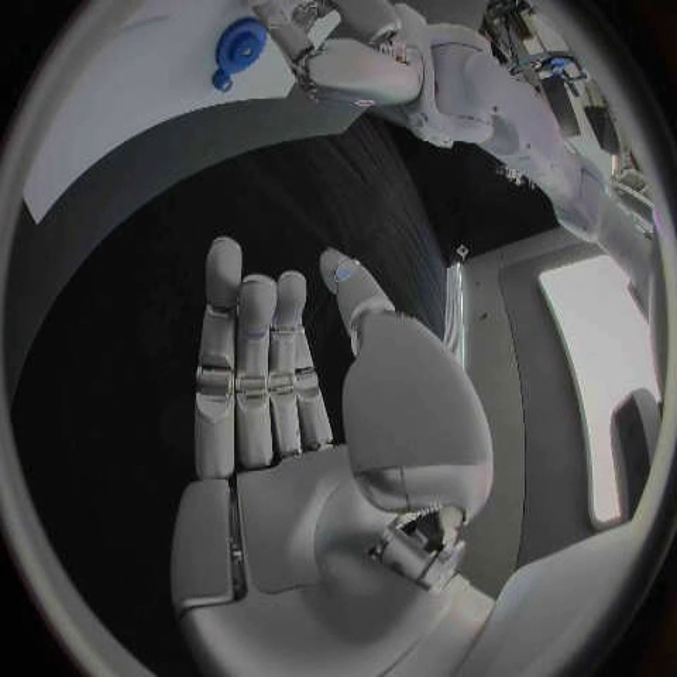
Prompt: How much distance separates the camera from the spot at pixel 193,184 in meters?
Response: 0.23 meters

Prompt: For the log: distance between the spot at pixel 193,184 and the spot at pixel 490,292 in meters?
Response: 3.10 meters

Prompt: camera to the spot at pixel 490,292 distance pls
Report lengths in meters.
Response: 2.10 meters

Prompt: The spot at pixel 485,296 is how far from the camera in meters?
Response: 2.11 meters

